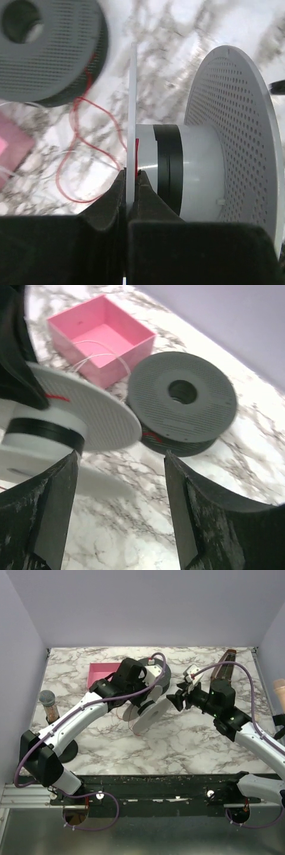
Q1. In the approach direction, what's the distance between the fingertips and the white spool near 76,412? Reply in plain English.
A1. 74 mm from the fingertips.

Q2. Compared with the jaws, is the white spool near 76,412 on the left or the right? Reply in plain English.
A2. Should be left.

